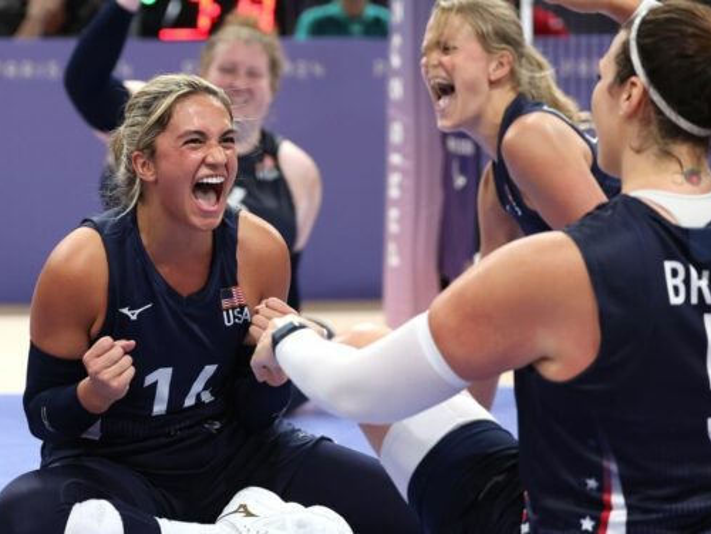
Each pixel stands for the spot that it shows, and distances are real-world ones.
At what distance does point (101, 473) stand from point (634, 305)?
2513 millimetres

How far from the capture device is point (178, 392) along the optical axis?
7641 millimetres

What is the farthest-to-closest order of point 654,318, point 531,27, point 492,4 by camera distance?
1. point 531,27
2. point 492,4
3. point 654,318

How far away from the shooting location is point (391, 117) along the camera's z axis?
16624 millimetres

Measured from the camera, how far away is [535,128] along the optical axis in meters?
9.42

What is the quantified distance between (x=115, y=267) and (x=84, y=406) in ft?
1.31

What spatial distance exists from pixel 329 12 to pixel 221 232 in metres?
12.3

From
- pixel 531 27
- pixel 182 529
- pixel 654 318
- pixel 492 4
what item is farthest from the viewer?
pixel 531 27

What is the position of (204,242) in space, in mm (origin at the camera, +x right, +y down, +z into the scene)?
(-340, -54, 7797)

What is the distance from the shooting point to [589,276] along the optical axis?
16.8 feet

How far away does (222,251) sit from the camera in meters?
7.80

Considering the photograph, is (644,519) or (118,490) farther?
(118,490)

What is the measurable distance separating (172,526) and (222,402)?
69 centimetres

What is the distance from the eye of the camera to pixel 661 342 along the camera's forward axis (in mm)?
5230

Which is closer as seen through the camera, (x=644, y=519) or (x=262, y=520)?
(x=644, y=519)

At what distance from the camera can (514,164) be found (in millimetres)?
9441

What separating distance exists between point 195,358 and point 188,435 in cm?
25

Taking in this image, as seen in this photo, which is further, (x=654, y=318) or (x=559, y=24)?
(x=559, y=24)

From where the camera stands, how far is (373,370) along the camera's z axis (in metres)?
5.45

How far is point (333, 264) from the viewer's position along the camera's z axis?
19596 millimetres

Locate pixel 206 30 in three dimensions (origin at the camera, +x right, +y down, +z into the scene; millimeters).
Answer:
(-809, -1285, 18885)

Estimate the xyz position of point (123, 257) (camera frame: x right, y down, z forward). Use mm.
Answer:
(-505, -22, 7533)

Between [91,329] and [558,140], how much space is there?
223cm
